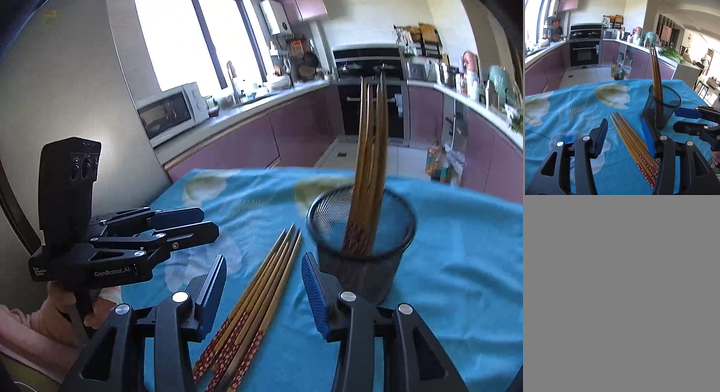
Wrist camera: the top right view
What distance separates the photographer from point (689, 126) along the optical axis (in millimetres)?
98

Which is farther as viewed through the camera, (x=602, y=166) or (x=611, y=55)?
(x=611, y=55)

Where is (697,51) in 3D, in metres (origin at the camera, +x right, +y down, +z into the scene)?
(4.414, -2.723, 3.551)

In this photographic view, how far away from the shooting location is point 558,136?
0.17 meters

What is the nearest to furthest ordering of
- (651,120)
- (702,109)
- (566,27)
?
(702,109), (651,120), (566,27)

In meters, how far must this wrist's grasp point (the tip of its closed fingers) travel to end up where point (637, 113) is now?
0.15

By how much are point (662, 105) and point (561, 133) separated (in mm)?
250

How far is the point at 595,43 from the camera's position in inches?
76.42

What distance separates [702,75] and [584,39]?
5.98 m

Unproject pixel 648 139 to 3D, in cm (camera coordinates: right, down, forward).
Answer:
(2.7, 4.4, 8.6)

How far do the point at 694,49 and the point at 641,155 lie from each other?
5.90m

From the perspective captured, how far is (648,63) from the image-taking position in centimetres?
107.7

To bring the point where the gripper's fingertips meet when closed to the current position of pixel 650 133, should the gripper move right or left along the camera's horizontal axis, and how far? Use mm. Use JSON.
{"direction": "right", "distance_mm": 25}

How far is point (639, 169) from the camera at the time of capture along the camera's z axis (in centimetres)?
14.7

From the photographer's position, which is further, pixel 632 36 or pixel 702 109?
pixel 632 36

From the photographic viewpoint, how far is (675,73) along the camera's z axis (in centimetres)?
71.6

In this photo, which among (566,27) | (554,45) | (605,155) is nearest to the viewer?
(605,155)

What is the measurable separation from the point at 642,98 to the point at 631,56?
1.52 meters

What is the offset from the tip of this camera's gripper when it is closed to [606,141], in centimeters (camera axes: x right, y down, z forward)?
(-4.0, 6.8, 6.5)

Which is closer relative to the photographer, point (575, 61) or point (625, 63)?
point (625, 63)

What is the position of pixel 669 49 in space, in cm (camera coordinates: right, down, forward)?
(51.6, -52.9, 81.2)

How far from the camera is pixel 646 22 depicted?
137.8 centimetres

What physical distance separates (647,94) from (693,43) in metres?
5.65

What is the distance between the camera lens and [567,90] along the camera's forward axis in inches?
11.29

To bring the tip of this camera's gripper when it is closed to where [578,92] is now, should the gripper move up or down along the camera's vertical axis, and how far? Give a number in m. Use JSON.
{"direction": "up", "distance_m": 0.051}

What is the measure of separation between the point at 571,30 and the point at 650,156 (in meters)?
2.92

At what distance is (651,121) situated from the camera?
0.23 metres
